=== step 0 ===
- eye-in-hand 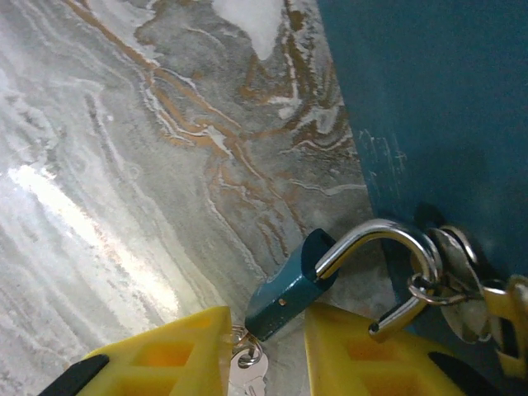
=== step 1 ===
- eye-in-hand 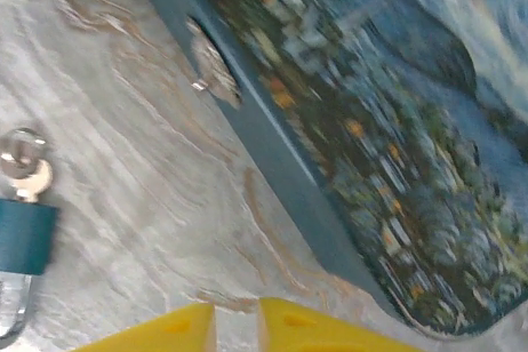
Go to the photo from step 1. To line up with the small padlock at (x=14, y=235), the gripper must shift left.
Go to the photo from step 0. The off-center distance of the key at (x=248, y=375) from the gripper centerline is 0.007 m left.
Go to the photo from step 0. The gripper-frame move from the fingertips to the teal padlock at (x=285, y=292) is 0.004 m right, 0.016 m up and 0.007 m back.
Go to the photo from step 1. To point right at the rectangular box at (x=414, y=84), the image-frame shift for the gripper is up.
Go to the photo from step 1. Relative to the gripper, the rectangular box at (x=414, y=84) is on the right.
